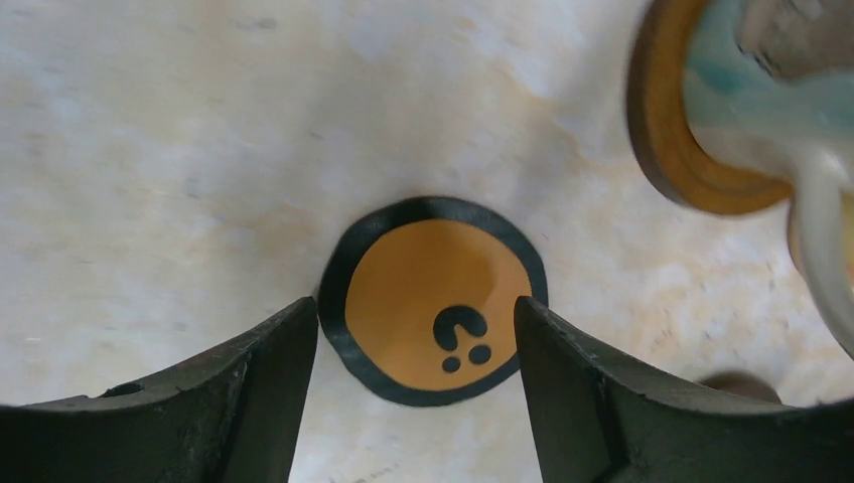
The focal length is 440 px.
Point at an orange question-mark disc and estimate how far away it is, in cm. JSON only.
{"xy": [434, 267], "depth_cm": 15.9}
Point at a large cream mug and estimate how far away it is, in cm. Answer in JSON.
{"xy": [769, 120], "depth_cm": 12.7}
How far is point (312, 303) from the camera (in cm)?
13.9
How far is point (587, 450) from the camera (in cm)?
8.4
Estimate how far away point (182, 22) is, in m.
0.119
